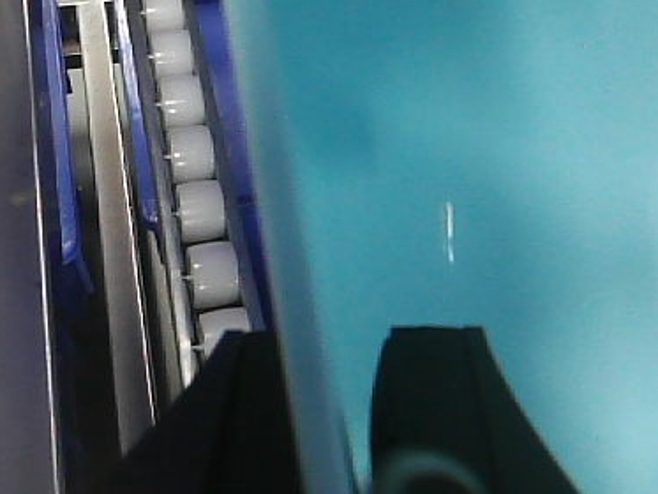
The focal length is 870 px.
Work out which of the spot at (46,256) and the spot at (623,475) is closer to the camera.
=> The spot at (623,475) is closest.
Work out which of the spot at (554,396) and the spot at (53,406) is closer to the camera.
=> The spot at (554,396) is closest.
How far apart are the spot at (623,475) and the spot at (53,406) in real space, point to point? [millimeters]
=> roughly 238mm
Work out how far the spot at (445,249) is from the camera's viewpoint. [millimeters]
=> About 199mm from the camera.
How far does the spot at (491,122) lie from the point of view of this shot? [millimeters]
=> It's 200mm away.
